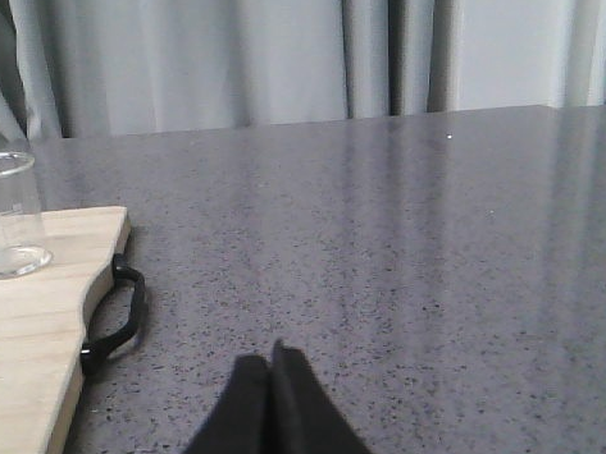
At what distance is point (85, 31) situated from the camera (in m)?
0.719

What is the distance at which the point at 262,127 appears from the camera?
751 mm

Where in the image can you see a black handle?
(114,319)

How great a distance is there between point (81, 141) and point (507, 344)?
57.2cm

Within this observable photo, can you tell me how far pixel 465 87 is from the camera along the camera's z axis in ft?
2.534

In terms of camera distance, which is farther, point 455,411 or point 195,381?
point 195,381

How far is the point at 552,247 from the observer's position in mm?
402

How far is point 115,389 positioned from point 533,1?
0.668m

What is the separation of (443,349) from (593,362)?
2.52 inches

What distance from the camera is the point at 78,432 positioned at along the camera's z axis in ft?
0.821

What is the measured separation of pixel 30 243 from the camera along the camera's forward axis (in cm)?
36.6

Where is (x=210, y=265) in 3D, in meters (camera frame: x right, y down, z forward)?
(-0.058, 0.024, 0.394)

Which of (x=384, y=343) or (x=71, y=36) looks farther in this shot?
(x=71, y=36)

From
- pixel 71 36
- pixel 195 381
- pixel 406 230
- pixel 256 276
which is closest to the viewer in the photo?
pixel 195 381

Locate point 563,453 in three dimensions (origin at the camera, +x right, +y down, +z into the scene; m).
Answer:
(0.094, 0.082, 0.235)

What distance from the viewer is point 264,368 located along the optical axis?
10.4cm

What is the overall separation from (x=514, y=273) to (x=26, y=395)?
0.872 feet

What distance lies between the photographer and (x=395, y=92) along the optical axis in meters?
0.785
